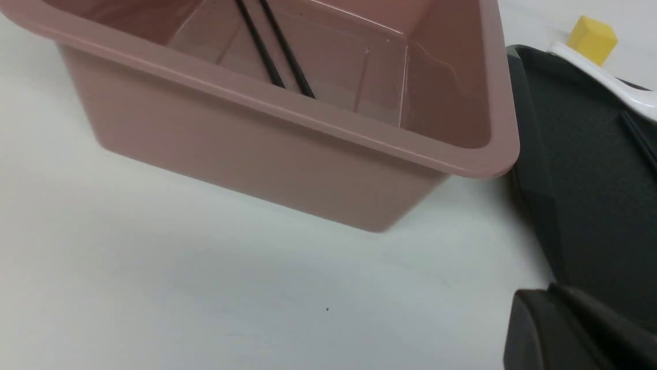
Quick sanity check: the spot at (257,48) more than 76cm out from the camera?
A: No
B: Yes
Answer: A
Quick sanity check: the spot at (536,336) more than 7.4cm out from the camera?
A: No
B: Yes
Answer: B
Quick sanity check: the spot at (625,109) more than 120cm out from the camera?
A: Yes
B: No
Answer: B
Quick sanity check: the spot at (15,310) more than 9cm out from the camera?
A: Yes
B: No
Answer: A
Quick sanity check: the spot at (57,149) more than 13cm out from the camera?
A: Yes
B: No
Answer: A
